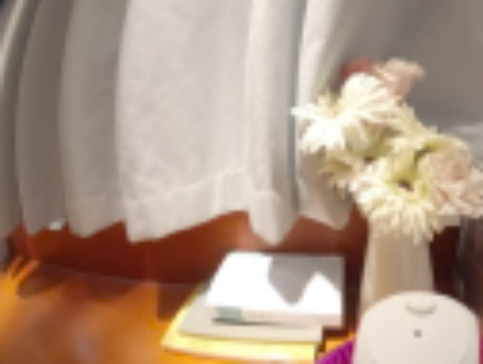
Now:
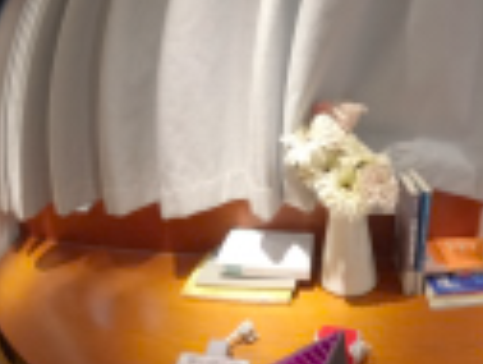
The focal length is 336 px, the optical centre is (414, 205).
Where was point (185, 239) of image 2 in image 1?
[168, 266]
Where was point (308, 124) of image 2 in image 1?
[338, 89]
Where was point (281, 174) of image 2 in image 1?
[295, 170]
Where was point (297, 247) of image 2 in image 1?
[322, 278]
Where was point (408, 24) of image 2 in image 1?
out of view
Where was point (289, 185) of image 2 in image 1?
[307, 188]
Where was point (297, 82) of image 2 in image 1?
[319, 24]
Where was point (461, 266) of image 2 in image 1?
out of view
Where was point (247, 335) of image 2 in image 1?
out of view
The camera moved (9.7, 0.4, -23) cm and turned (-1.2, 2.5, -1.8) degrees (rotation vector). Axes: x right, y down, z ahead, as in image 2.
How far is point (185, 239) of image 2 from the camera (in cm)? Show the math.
Match in image 1: (168, 266)
Lens distortion: too large to triangulate
Depth by eye: about 77.1 cm
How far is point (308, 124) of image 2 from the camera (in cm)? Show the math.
Match in image 1: (338, 89)
Lens distortion: too large to triangulate
Depth by eye: about 61.4 cm
